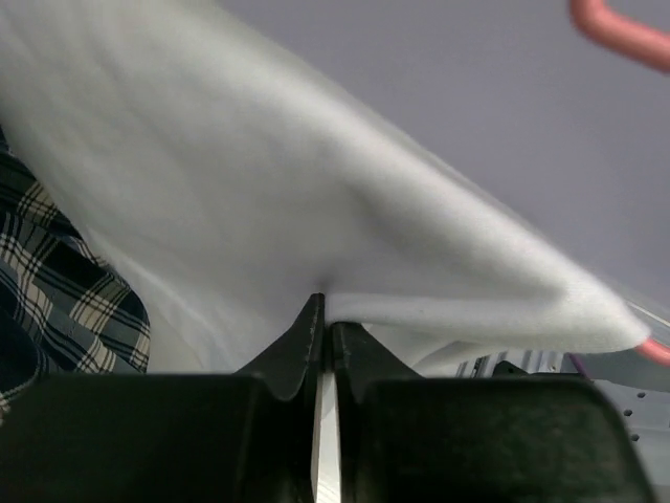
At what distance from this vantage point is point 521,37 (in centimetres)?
43.0

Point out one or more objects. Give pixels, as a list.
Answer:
- white garment (314,189)

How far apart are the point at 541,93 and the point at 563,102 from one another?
2.6 cm

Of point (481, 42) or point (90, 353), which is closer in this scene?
point (90, 353)

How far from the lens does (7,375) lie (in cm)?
18.3

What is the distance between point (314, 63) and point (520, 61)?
27.8cm

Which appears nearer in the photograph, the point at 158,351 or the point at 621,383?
the point at 158,351

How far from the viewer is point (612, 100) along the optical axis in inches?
16.93

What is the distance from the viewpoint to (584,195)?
523 mm

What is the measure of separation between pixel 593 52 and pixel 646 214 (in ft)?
0.716

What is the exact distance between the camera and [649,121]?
1.406 ft

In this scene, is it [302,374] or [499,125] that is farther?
[499,125]

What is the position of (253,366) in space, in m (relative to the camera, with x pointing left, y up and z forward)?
(0.017, -0.023, 0.086)

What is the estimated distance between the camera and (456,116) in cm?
53.2

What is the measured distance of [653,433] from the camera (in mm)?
273

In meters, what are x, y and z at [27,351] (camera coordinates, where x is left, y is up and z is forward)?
(0.149, -0.046, 0.194)

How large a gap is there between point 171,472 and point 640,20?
51.0 cm

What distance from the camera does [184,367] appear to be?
0.418 meters
